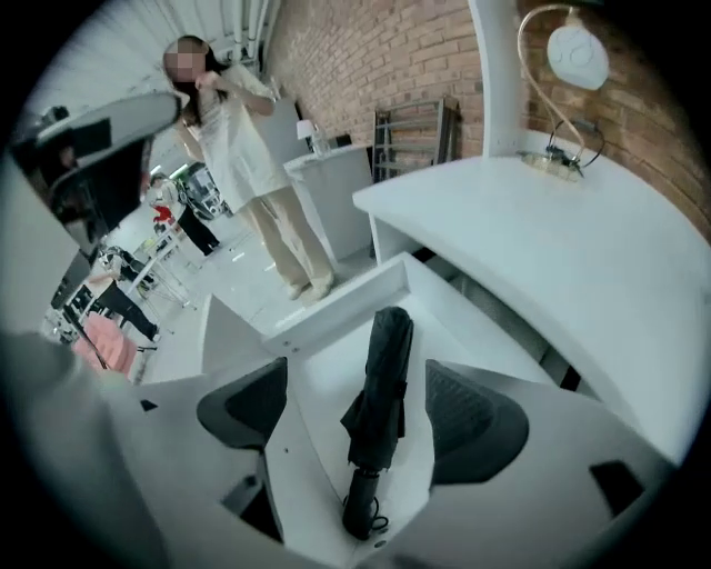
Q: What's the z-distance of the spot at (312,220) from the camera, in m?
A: 1.146 meters, roughly.
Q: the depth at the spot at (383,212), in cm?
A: I'd estimate 17.4 centimeters.
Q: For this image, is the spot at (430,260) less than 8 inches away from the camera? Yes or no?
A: No.
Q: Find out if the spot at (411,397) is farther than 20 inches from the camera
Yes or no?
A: No.
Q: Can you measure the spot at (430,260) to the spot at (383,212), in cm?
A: Around 24.4 centimeters, point to point.
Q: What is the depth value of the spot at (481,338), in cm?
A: The camera is 19.9 centimeters from the spot at (481,338).
